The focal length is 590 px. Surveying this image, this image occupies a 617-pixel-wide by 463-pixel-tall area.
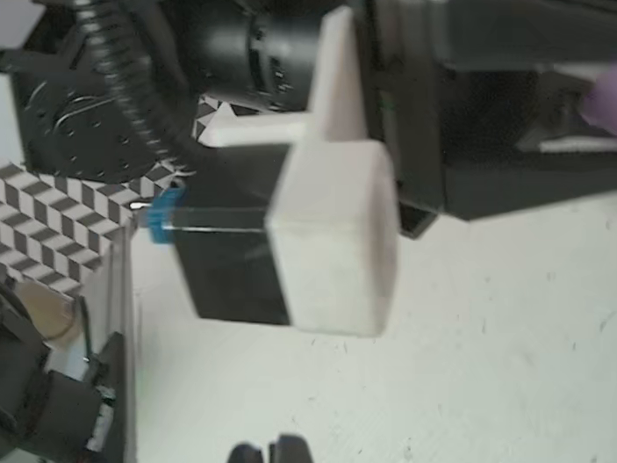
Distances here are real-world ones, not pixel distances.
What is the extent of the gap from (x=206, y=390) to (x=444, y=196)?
257 mm

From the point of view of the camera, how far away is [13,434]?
0.46 meters

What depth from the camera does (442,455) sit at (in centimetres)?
25.7

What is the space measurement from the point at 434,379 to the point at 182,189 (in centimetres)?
17.6

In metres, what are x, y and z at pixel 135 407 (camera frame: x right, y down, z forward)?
(-0.133, 0.121, 0.458)

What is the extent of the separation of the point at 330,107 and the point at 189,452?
29.6cm

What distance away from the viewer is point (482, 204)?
7.25 inches

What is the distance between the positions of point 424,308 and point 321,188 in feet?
0.59

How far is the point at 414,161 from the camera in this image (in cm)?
18.4

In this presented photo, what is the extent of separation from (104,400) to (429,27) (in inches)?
16.83

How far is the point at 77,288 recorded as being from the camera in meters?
0.72

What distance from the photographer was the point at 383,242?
126 millimetres

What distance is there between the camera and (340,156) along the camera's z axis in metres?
0.13

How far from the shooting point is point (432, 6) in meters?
0.15

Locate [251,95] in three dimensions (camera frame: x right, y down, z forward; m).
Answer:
(-0.020, -0.044, 0.200)

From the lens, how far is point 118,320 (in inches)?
21.81

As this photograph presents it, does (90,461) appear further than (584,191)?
Yes

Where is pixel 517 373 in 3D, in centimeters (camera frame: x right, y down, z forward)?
(7.4, 4.6, 24.9)

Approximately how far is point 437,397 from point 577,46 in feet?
0.51

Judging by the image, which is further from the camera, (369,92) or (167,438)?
(167,438)
